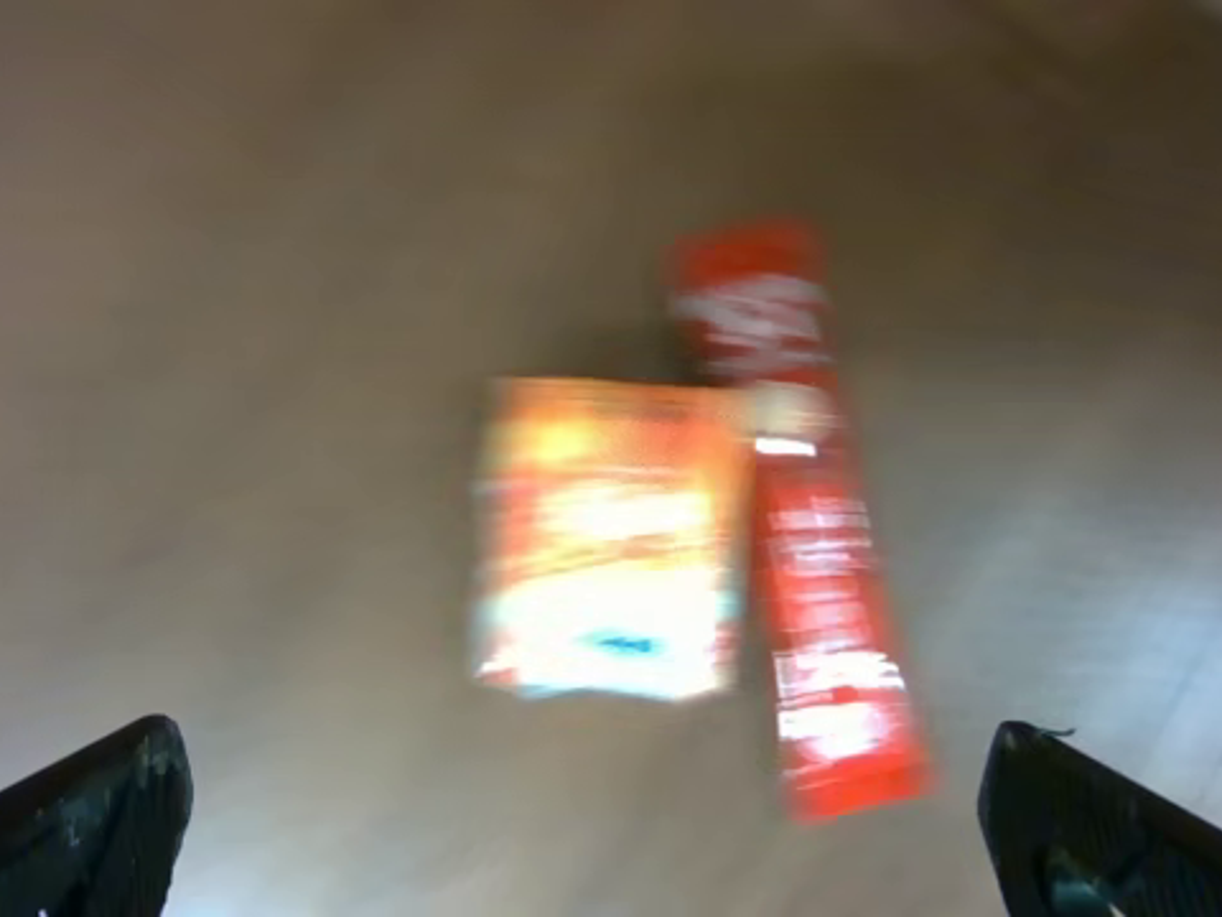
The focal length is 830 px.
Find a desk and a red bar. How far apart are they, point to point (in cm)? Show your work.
Desk: pixel (161, 304), depth ≈ 22.1 cm
Red bar: pixel (800, 551), depth ≈ 21.5 cm
Gap across the image ≈ 18.2 cm
Depth gap = 22.1 - 21.5 = 0.6 cm
Distance = √(gap across the image² + depth gap²) = √(18.2² + 0.6²) = 18.2 cm
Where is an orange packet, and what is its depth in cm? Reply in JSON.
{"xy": [607, 533], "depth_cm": 19.1}
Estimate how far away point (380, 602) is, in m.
0.218
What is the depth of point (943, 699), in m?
0.222
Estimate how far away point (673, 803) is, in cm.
21.7
